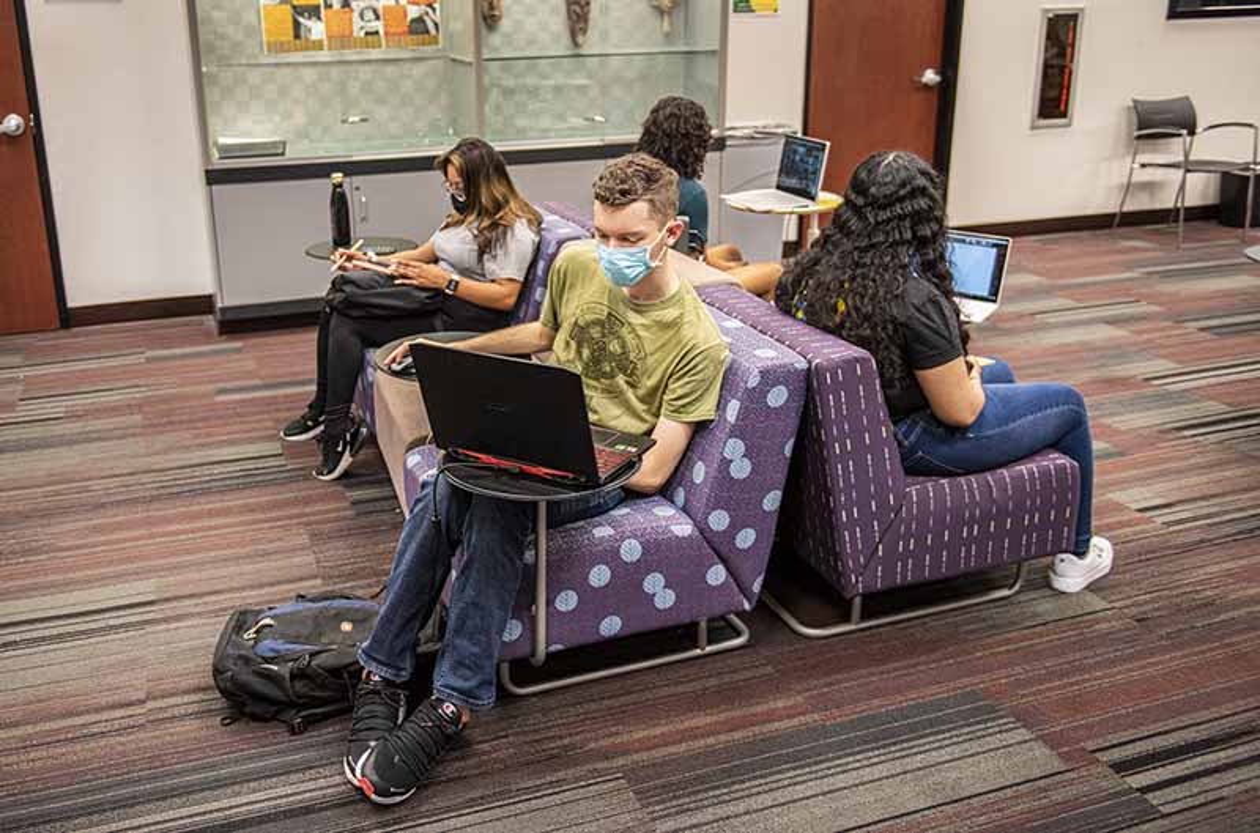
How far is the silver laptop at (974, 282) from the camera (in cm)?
409.8
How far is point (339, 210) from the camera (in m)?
4.703
